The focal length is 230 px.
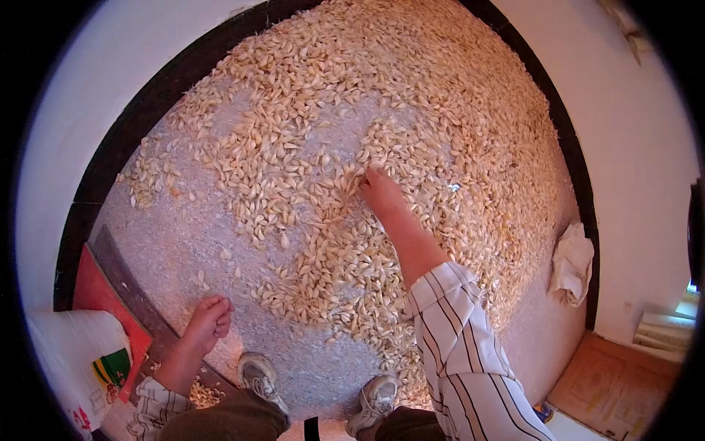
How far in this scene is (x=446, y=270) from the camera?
0.277 metres

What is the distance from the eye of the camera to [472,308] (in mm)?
234

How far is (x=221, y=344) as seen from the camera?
1.292ft

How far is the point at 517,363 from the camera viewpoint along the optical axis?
727mm

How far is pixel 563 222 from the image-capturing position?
0.763m

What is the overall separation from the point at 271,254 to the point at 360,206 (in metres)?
0.205

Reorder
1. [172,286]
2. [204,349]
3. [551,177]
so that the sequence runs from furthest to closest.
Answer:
[551,177] → [172,286] → [204,349]

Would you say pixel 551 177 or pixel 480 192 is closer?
pixel 480 192

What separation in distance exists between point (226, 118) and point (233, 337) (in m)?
0.472

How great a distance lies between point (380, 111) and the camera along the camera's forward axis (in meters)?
0.458

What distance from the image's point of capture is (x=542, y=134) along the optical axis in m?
0.649

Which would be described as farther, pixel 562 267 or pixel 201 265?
pixel 562 267

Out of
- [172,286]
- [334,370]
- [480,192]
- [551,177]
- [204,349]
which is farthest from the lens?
[551,177]

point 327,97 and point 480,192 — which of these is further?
point 480,192

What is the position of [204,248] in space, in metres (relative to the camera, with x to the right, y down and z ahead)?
(-0.321, 0.028, 0.377)

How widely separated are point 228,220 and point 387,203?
0.308 meters

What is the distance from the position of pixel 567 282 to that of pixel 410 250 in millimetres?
969

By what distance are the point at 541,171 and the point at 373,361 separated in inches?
35.57

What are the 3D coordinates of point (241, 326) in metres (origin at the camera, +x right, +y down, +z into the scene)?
(-0.263, 0.198, 0.412)

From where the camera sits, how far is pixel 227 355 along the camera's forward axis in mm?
404

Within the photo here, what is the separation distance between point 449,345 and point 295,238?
34.0 centimetres

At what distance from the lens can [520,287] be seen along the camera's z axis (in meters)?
0.650

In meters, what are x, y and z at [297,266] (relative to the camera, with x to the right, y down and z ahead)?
(-0.130, 0.063, 0.438)
